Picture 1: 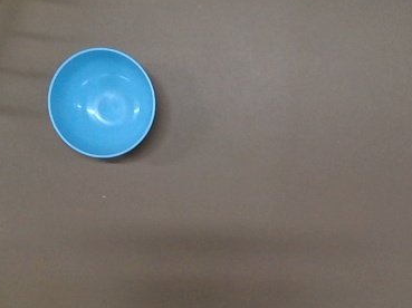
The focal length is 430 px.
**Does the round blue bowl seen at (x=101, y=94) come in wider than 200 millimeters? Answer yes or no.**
No

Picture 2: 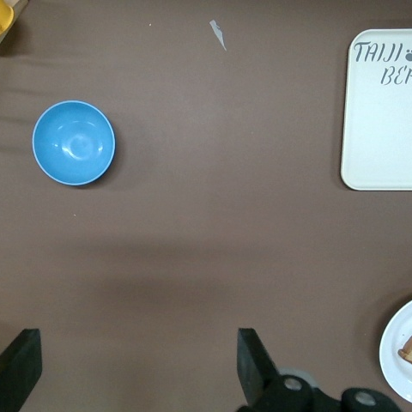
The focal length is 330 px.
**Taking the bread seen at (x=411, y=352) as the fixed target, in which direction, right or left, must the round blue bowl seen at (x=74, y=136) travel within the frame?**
Right

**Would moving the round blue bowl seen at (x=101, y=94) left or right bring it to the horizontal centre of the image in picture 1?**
Right

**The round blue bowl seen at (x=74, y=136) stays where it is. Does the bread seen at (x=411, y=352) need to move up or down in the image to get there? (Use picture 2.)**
Up

